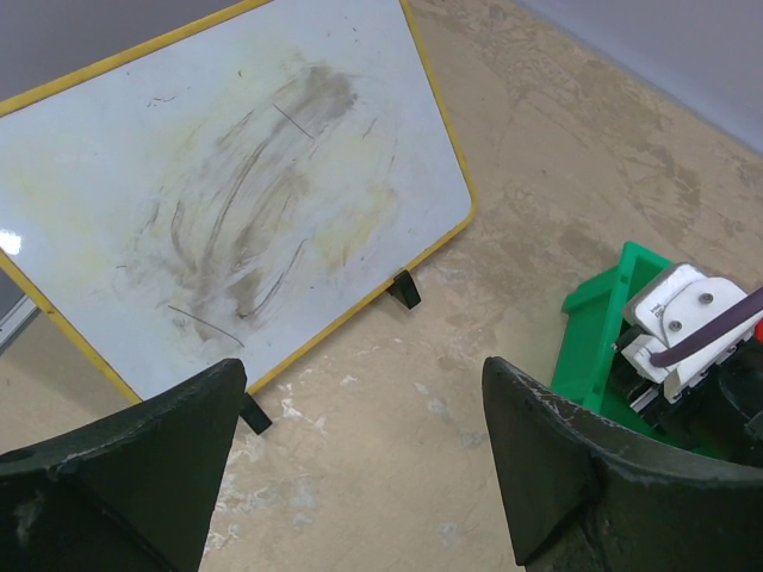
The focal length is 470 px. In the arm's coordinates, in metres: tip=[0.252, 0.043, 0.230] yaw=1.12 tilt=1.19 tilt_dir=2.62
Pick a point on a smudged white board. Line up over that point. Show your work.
Smudged white board: at (208, 199)
Spot straight below the gripper: (319, 419)
Error right in the image ≈ -0.079 m
Error up in the image ≈ 0.120 m
Image right, in the arm's axes = (cos(yaw), sin(yaw)) = (cos(1.12), sin(1.12)) = (0.436, 0.900)
Image up, in the arm's axes = (-sin(yaw), cos(yaw)) = (-0.900, 0.436)
Move = error right · image right + error up · image up = -0.079 · (0.436, 0.900) + 0.120 · (-0.900, 0.436) = (-0.142, -0.019) m
Goal = tip + move = (0.252, 0.043) + (-0.142, -0.019) = (0.110, 0.024) m
Length of the move = √((-0.142)² + (-0.019)²) = 0.143 m
Lined up before moving (within 0.02 m)? 0.143 ≥ 0.02, so no
